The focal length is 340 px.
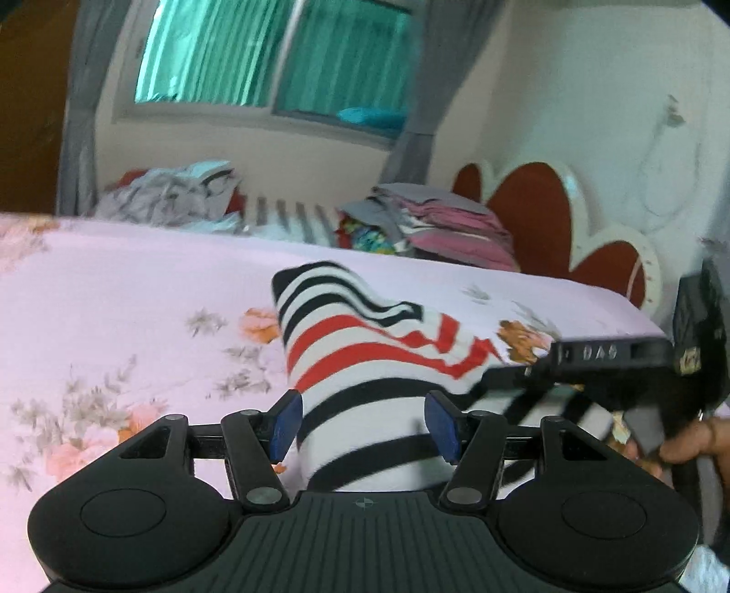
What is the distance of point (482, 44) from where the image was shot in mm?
1408

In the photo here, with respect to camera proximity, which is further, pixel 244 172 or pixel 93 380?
pixel 244 172

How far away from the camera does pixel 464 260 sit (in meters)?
1.055

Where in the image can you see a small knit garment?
(365,365)

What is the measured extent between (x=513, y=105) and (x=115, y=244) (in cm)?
190.0

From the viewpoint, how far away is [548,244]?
122.3cm

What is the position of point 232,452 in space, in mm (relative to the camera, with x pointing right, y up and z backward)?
(-34, -35, -77)

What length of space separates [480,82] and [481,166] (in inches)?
22.48

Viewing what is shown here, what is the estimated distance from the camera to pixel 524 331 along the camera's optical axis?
51.6 cm

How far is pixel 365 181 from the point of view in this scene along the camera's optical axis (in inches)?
71.47

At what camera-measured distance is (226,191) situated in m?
1.274

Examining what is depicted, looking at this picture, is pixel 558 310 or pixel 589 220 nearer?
pixel 558 310

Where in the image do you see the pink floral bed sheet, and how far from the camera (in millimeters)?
(114, 319), 298 millimeters

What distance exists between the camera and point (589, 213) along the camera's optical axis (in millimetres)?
1077

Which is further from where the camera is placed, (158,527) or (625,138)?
(625,138)

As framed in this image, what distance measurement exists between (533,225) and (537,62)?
3.117 ft

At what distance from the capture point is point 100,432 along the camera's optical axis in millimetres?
196

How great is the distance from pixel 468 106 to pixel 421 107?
0.329 metres

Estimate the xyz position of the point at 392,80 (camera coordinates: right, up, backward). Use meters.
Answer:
(0.157, 1.386, -1.647)
